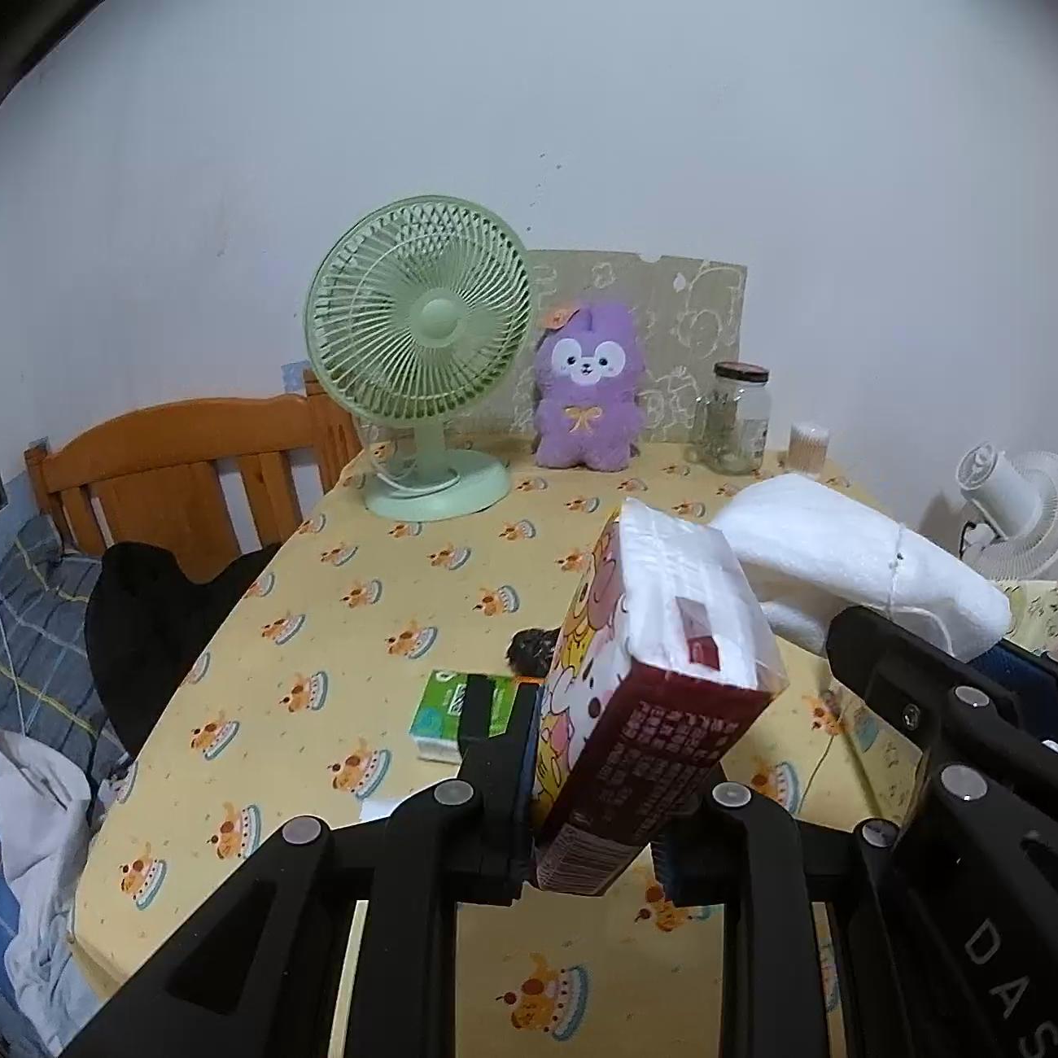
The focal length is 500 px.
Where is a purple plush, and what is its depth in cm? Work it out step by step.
Pixel: (591, 361)
Edge pixels: (538, 386), (636, 386)
Apparent size = 636 − 538 = 98 px
Physical size ≈ 12.2 cm
Depth = focal length × physical size / apparent size = 500 × 12.2 / 98 = 62.2 cm
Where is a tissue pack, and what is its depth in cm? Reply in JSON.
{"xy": [668, 662], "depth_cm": 5.9}
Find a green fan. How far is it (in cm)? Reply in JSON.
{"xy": [419, 303], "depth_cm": 35.3}
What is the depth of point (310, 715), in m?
0.28
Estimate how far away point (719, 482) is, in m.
0.60
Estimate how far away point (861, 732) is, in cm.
25.1
